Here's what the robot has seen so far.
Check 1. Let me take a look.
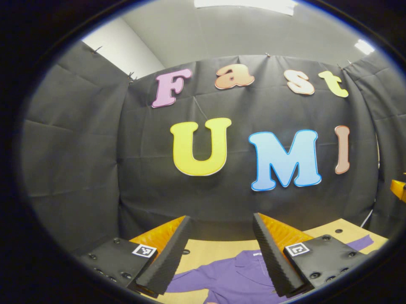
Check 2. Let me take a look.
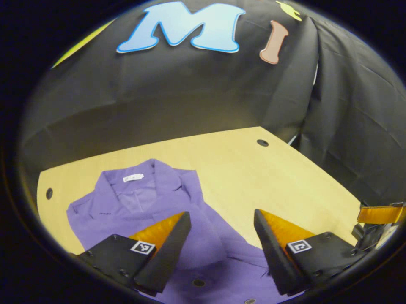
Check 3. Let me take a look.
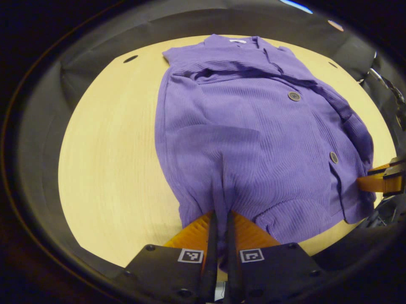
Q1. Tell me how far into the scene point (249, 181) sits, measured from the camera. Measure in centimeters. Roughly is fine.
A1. Around 14 cm.

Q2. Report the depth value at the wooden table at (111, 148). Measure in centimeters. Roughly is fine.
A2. Around 18 cm.

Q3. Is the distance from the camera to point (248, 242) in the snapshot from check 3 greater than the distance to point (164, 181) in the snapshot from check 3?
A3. No.

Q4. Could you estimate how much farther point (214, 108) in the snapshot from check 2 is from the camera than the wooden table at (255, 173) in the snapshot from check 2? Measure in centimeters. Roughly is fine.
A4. Around 11 cm.

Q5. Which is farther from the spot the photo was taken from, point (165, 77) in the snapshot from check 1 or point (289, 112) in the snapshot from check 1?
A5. Point (165, 77) in the snapshot from check 1.

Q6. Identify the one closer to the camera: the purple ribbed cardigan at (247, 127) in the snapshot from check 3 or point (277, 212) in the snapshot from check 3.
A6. Point (277, 212) in the snapshot from check 3.

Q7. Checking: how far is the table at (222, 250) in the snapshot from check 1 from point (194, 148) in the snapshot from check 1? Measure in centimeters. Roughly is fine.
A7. Around 68 cm.

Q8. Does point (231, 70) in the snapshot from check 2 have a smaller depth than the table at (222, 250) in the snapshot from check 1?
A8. Yes.

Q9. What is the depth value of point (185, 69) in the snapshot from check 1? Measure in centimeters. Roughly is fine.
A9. Around 94 cm.

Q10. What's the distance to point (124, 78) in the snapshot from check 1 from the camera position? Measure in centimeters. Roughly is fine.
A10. Around 105 cm.

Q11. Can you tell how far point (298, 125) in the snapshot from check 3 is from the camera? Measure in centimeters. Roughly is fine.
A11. Around 15 cm.

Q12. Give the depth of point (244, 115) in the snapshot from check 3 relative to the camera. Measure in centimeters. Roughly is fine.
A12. Around 17 cm.

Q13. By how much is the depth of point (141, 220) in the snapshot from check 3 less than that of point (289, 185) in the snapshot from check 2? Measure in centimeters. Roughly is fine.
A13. 17 cm.

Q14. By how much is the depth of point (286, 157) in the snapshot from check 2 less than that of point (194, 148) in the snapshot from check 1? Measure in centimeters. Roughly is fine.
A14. 34 cm.

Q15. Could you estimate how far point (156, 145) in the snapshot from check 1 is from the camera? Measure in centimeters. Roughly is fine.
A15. Around 86 cm.

